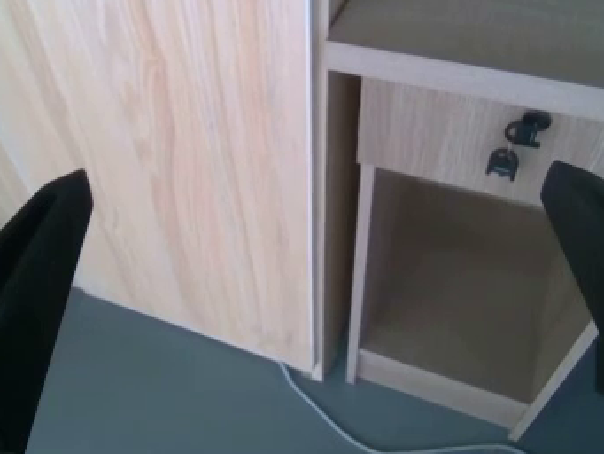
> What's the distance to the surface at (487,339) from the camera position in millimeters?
894 millimeters
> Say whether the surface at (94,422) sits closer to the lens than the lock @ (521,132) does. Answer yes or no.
no
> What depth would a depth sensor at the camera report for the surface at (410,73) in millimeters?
440 millimeters
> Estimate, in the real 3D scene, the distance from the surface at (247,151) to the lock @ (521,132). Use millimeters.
249 millimeters
